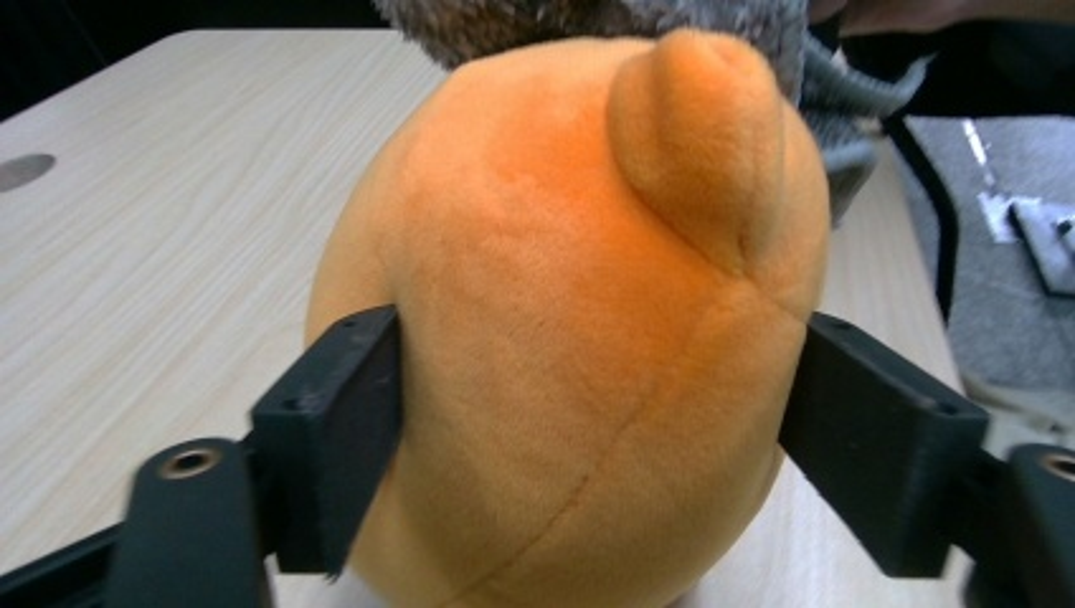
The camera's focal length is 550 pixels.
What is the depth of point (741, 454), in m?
0.08
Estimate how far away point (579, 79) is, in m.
0.08
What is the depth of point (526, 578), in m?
0.08
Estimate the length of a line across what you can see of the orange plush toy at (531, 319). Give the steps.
Physical size ≈ 8.8 cm
Endpoints: (308, 319), (807, 319)
Apparent size = 807 - 308 = 499 px
